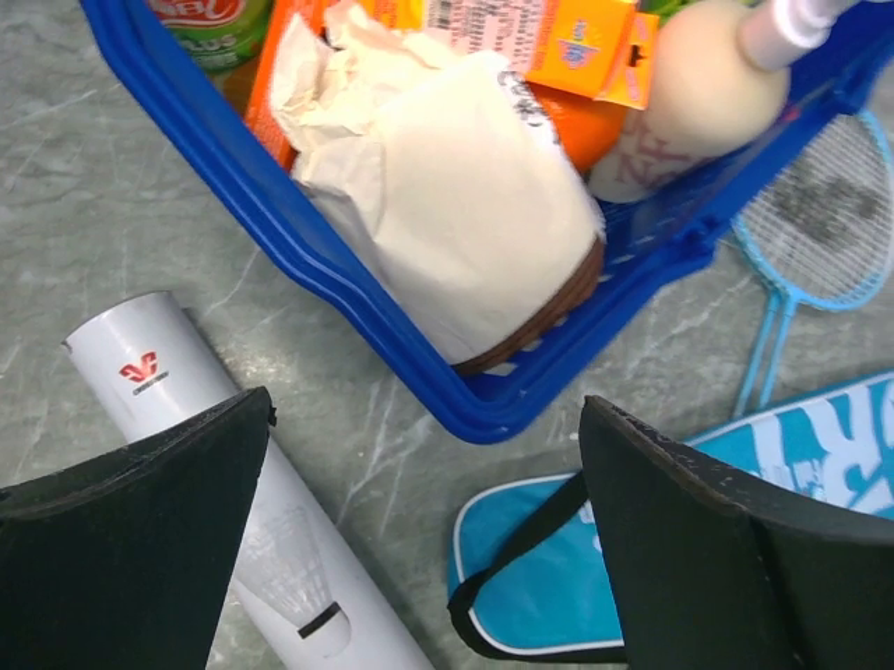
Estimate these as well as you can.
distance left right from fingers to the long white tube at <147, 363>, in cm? Should be 15.9 cm left.
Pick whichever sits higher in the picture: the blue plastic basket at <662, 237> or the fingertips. In the picture, the blue plastic basket at <662, 237> appears higher than the fingertips.
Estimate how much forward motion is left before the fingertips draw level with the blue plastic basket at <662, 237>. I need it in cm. 11.2 cm along the approach axis.
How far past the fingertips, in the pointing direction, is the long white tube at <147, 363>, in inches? About 3.8 in, forward only.
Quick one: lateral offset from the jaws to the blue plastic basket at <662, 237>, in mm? 103 mm right.
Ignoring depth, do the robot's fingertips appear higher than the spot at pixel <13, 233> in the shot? No.
